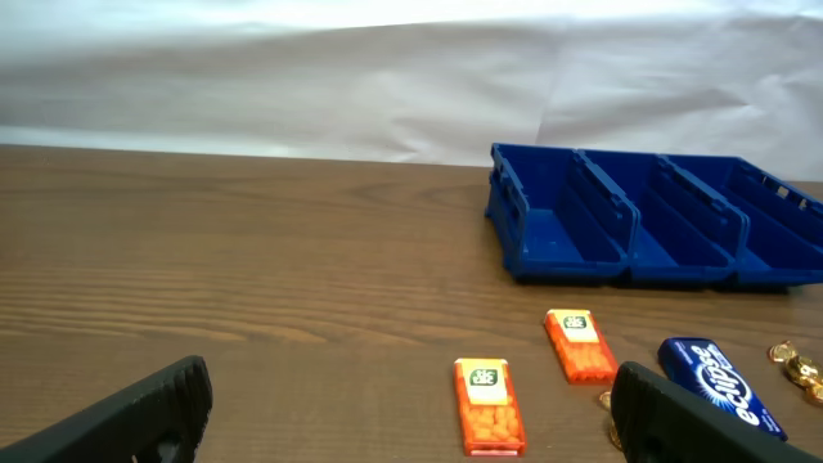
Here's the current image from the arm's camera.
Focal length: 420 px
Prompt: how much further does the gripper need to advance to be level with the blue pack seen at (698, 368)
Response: 15.7 centimetres

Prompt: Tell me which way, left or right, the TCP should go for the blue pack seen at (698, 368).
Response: right

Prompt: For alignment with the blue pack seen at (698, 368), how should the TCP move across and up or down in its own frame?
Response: right: 19.6 centimetres, down: 13.8 centimetres

